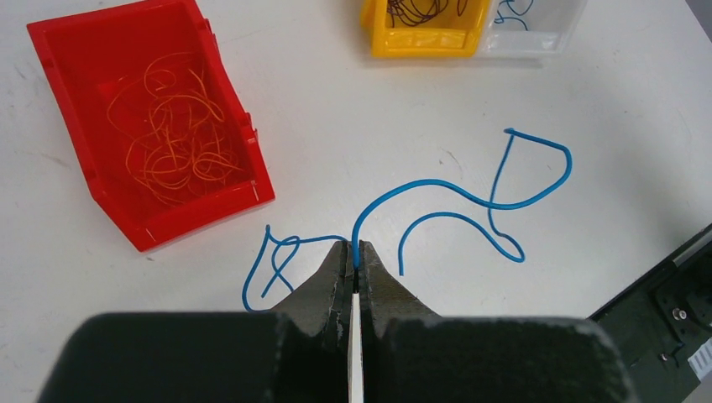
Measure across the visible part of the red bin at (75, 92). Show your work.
Physical size ≈ 12.0 cm
Edge pixels: (73, 143), (230, 83)
Apparent size = sqrt((230 - 73)^2 + (143 - 83)^2) = 168 px
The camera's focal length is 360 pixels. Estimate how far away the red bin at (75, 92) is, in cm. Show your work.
Depth = focal length * physical size / apparent size = 360 * 12.0 / 168 = 25.7 cm
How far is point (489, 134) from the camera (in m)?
0.426
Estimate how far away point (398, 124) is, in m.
0.404
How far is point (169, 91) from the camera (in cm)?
34.4
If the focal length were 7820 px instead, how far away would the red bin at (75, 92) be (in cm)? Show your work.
Depth = focal length * physical size / apparent size = 7820 * 12.0 / 168 = 558.6 cm
